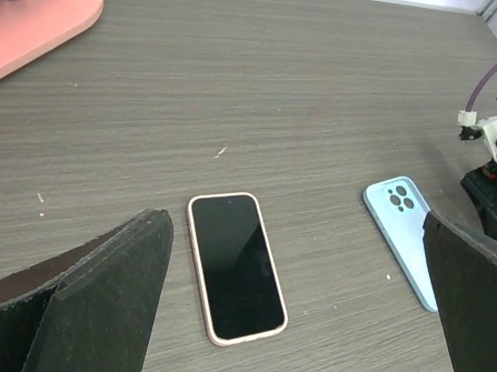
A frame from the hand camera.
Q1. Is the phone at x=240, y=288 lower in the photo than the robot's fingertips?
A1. Yes

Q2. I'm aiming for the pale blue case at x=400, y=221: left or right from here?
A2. Right

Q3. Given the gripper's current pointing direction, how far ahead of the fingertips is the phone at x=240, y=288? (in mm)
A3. ~96 millimetres

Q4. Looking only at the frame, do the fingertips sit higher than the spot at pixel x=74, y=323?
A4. Yes

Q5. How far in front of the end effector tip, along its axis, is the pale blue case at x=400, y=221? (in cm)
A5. ~21.5 centimetres

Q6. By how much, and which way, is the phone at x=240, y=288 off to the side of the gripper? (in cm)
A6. 5.9 centimetres to the left

